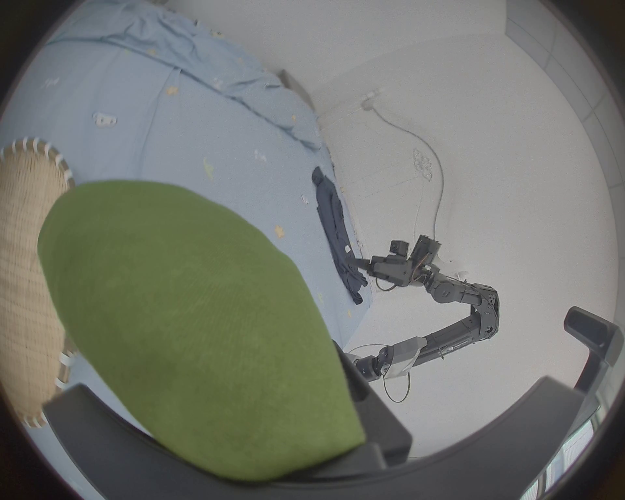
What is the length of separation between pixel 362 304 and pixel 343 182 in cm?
80.7

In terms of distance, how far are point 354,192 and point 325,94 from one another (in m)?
1.087

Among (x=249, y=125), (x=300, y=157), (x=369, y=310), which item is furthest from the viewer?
(x=369, y=310)

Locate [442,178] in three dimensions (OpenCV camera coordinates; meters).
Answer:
(0.765, -0.420, 0.795)

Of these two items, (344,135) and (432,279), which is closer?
(432,279)

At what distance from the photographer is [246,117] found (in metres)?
0.443

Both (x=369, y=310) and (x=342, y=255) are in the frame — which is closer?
(x=342, y=255)

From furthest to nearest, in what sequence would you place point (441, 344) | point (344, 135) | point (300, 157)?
point (344, 135)
point (300, 157)
point (441, 344)

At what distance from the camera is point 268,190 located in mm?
448

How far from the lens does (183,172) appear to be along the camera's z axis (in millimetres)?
245

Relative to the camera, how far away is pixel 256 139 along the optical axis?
461 millimetres

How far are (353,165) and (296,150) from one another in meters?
0.536

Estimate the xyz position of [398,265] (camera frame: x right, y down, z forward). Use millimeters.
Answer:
(168, 29, 305)

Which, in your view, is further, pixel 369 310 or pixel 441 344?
pixel 369 310

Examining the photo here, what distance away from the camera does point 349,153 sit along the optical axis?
1082 millimetres

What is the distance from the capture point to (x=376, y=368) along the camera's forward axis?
0.432 metres

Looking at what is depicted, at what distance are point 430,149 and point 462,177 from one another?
25.6 centimetres

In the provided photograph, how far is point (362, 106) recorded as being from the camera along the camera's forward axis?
999 mm

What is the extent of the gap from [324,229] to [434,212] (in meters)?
0.691

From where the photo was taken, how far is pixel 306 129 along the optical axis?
2.365ft

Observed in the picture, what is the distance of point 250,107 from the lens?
18.08 inches

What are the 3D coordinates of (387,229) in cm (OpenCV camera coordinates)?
(46.4, -13.2, 98.7)

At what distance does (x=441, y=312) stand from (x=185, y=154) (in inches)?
50.05
